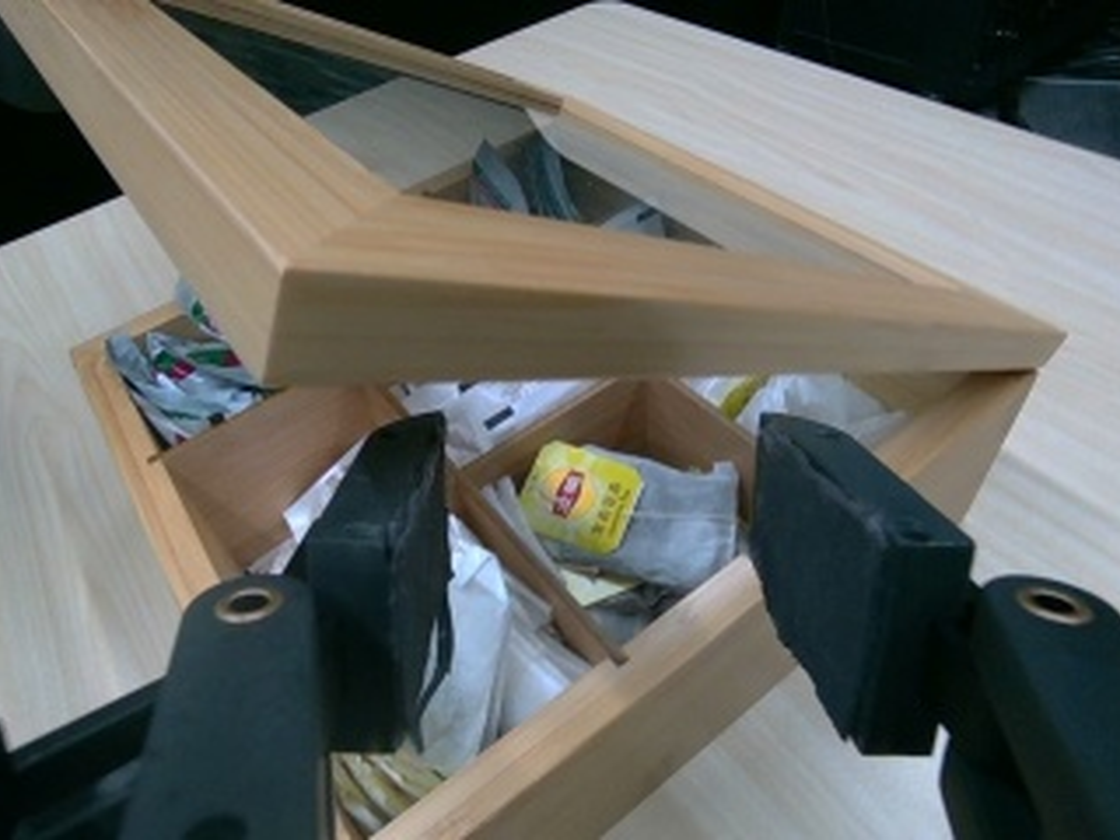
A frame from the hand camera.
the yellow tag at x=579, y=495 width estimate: 3 centimetres
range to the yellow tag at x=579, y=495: 22 centimetres
